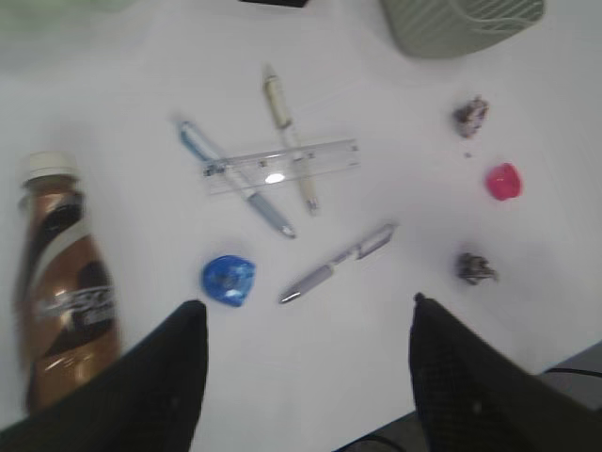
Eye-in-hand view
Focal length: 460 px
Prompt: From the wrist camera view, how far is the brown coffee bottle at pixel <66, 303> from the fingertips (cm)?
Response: About 21.5 centimetres from the brown coffee bottle at pixel <66, 303>.

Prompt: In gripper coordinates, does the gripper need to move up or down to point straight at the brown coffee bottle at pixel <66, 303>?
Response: To aim directly at the brown coffee bottle at pixel <66, 303>, the end effector must shift, in its own frame, down.

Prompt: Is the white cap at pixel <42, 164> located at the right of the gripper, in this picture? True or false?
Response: false

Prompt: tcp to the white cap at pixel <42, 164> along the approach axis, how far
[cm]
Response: 19.1 centimetres along the approach axis.

